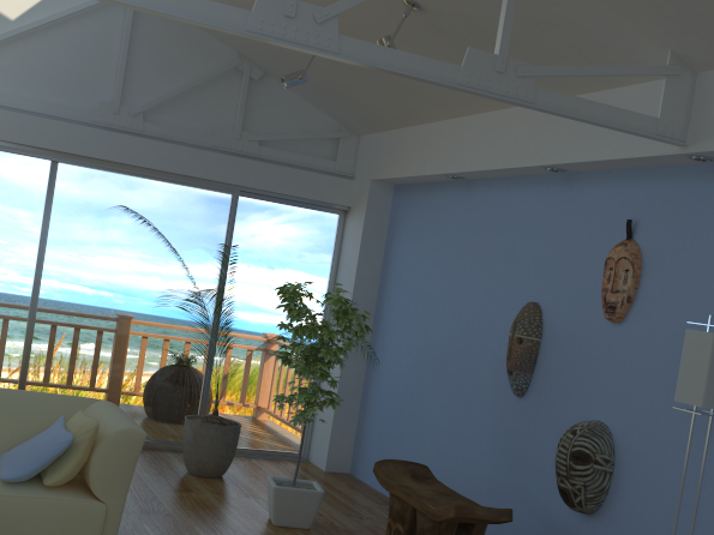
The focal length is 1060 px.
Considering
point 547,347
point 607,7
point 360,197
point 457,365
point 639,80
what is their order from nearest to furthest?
point 607,7
point 639,80
point 547,347
point 457,365
point 360,197

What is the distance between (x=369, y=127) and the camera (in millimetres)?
7941

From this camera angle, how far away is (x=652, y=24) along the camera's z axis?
4420 millimetres

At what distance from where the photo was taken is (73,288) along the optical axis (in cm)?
756

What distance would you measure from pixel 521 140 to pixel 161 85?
3000 mm

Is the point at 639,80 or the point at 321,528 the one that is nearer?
the point at 639,80

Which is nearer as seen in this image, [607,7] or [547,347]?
[607,7]

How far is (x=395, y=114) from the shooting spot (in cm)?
732

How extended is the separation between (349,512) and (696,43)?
3609mm

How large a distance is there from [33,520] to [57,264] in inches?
131

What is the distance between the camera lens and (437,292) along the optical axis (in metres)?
7.06

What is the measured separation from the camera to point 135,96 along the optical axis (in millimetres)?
7688

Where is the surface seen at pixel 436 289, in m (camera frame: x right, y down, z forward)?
(0.53, 0.15, 7.08)

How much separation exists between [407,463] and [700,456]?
1802 mm

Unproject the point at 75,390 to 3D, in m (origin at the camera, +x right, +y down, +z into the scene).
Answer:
(-1.99, 0.87, 7.59)

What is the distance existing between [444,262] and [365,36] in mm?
1600

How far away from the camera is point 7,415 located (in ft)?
16.6

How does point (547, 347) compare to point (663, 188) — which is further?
point (547, 347)

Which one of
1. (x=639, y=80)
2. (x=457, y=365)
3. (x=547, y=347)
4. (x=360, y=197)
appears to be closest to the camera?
(x=639, y=80)

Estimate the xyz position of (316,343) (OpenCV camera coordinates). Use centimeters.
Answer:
(-23, 44, 610)

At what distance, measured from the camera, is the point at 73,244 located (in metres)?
7.54

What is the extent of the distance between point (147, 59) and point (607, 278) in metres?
3.98

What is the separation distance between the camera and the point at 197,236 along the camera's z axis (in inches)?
309
